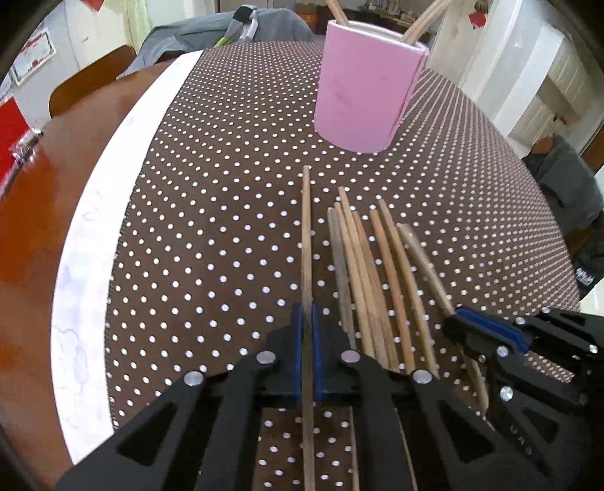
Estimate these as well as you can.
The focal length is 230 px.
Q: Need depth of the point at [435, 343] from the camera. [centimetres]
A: Its depth is about 13.1 cm.
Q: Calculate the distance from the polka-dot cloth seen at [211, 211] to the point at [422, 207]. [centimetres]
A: 17.0 cm or so.
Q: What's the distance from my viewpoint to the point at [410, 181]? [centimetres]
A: 19.0 cm or so.
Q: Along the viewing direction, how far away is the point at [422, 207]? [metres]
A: It's 0.179 m away.
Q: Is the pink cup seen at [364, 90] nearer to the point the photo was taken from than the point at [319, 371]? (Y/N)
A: N
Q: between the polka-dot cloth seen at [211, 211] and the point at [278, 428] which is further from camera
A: Farther: the polka-dot cloth seen at [211, 211]
